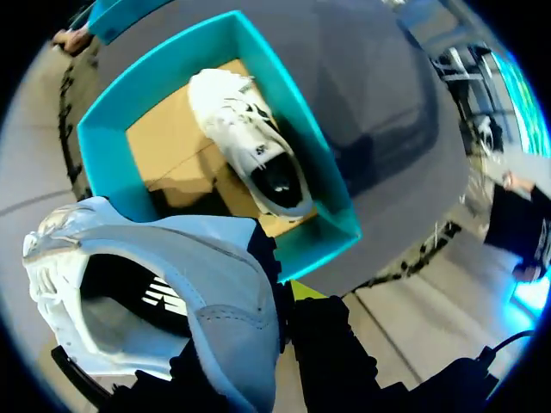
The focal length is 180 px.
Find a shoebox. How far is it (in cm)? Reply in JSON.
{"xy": [150, 159], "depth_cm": 28.5}
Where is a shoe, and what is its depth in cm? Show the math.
Location: (232, 115)
Opposite edges: (226, 159), (276, 129)
Size in pixels = √((276 - 226)² + (159 - 129)²) = 58 px
Real size ≈ 7.3 cm
Distance = focal length · real size / size in pixels = 180 · 7.3 / 58 = 22.7 cm
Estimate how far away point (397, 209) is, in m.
0.374
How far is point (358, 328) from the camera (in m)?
0.915
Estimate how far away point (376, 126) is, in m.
0.323
